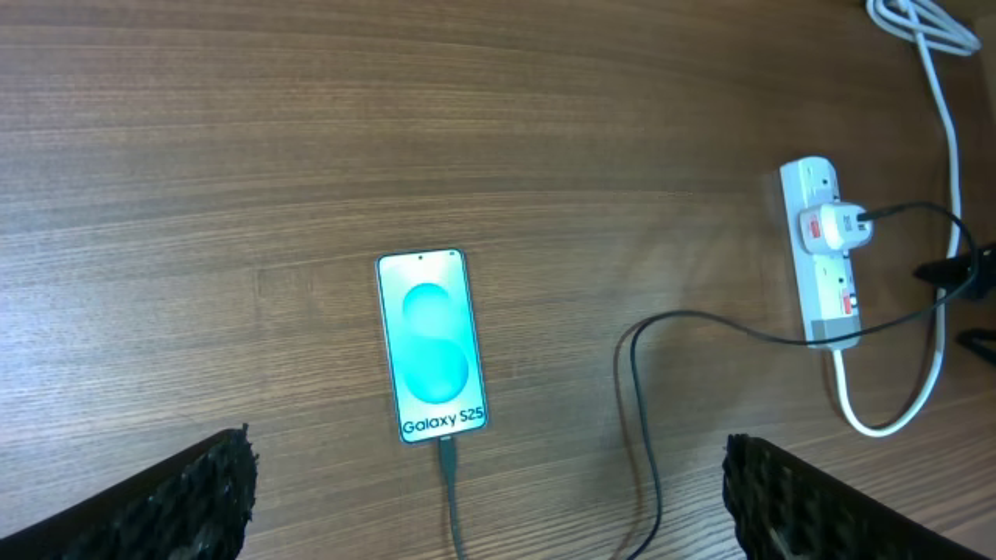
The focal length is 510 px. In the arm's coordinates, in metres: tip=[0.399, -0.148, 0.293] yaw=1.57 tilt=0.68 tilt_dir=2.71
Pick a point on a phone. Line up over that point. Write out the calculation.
Phone: at (427, 311)
Going straight down, the gripper lands at: (367, 385)
Offset right in the image ≈ 0.043 m
Offset up in the image ≈ 0.057 m
Image right, in the arm's axes = (cos(yaw), sin(yaw)) = (cos(1.57), sin(1.57)) = (0.001, 1.000)
Image up, in the arm's axes = (-sin(yaw), cos(yaw)) = (-1.000, 0.001)
Move = offset right · image right + offset up · image up = 0.043 · (0.001, 1.000) + 0.057 · (-1.000, 0.001) = (-0.057, 0.043) m
Goal = tip + move = (0.399, -0.148) + (-0.057, 0.043) = (0.342, -0.105) m
Distance to move = √((-0.057)² + 0.043²) = 0.071 m
Already lined up (within 0.02 m)? 0.071 ≥ 0.02, so no
